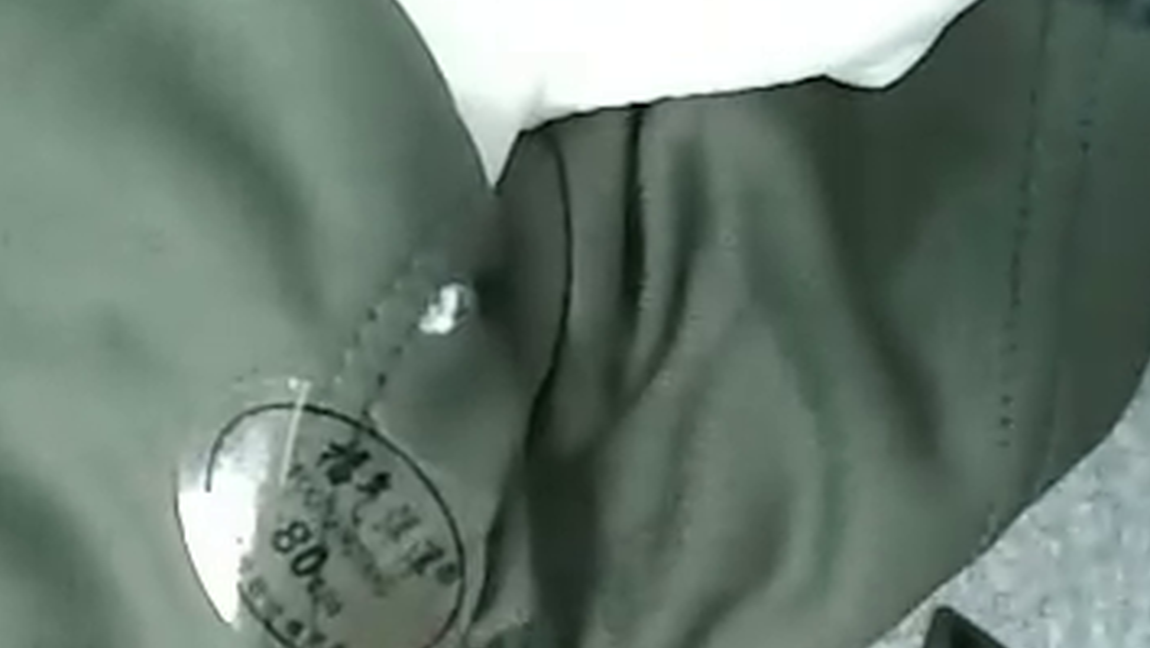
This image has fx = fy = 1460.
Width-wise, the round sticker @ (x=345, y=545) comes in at 2.9 centimetres.
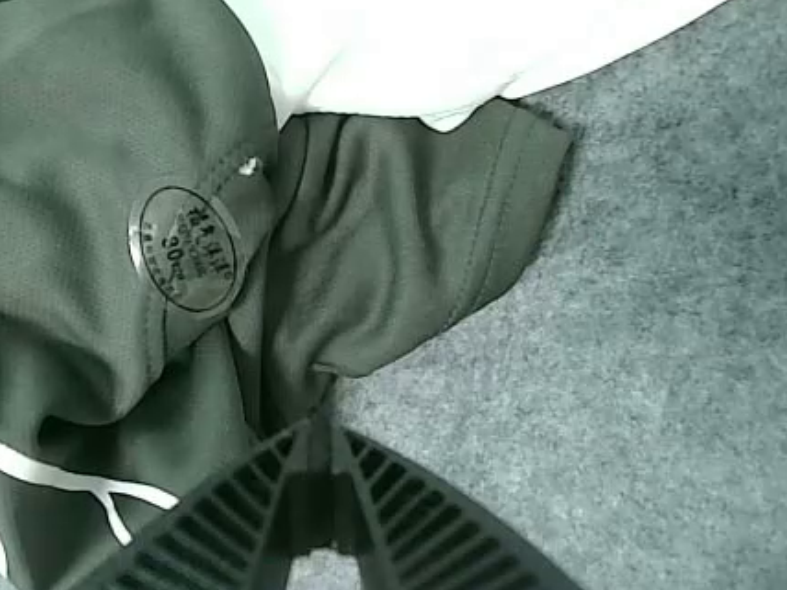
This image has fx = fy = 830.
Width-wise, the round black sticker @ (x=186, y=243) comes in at 3.0 centimetres.
